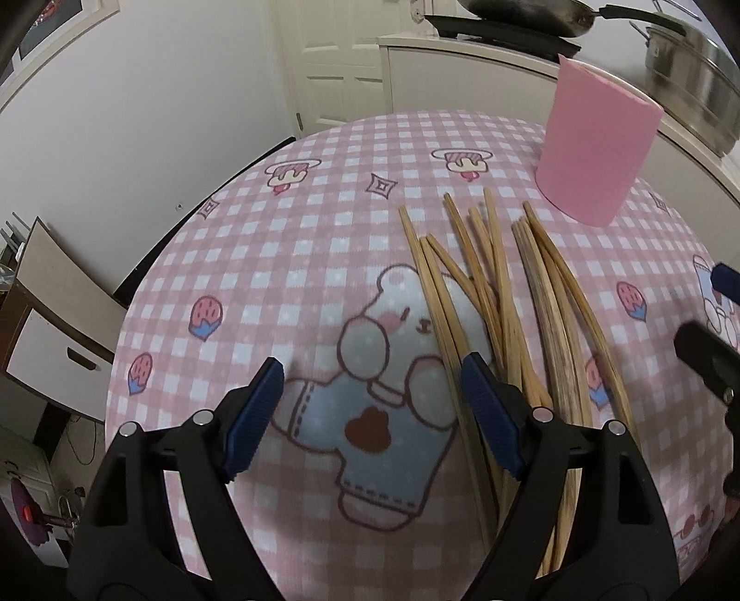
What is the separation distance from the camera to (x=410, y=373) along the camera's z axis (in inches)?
4.98

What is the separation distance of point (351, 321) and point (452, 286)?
0.186 ft

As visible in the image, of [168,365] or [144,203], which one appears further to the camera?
[144,203]

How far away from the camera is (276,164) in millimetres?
243

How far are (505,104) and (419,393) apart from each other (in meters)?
0.453

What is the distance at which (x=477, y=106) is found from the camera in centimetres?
38.6

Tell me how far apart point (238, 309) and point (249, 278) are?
0.022 meters

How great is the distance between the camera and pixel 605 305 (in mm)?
130

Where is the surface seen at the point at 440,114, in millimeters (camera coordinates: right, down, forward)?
(76, -191, 274)

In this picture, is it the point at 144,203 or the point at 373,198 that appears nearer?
the point at 373,198

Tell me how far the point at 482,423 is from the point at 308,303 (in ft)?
0.349

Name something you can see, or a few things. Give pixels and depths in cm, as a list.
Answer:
- white door (333, 60): 95.7 cm
- upright pink cup (597, 153): 12.5 cm

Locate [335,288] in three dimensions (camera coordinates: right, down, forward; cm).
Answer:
(-2.0, 0.1, 15.7)

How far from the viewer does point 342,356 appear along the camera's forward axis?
134 millimetres

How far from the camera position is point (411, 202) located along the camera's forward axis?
191mm

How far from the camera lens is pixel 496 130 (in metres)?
0.248

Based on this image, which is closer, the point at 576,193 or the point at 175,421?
the point at 175,421

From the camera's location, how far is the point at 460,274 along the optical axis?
0.496ft
